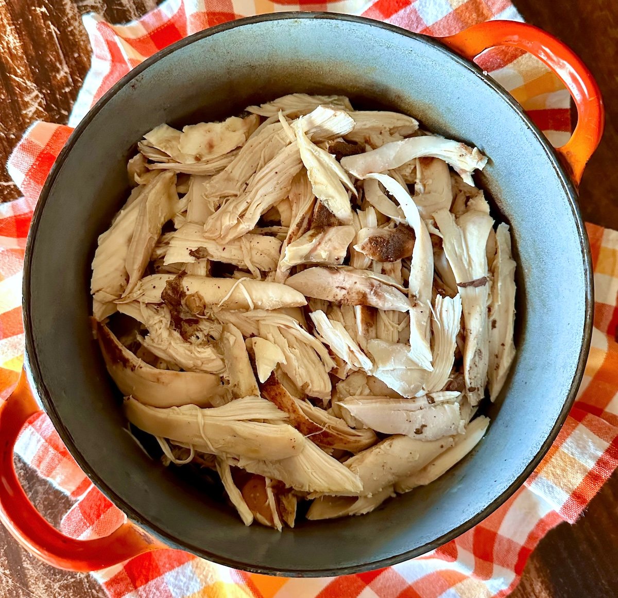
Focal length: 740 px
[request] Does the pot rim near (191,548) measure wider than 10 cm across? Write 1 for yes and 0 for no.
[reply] 1
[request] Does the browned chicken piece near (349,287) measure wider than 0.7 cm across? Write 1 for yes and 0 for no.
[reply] 1
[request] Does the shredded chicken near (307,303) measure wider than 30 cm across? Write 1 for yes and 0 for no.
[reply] 0
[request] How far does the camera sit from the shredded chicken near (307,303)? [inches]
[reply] I'd say 14.3 in.
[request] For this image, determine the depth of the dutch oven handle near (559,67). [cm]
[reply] 33.2 cm from the camera.
